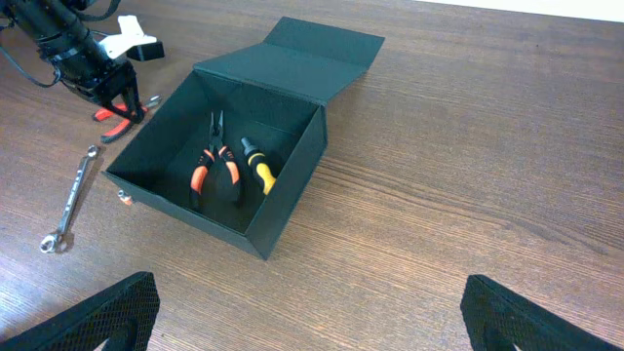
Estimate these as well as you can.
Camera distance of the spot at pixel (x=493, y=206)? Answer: Around 14.9 inches
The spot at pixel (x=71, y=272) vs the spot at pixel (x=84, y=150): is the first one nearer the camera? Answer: Yes
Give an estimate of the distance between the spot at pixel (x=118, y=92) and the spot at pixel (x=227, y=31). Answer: Around 10.0 inches
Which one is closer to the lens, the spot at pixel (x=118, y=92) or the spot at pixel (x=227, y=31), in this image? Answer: The spot at pixel (x=118, y=92)
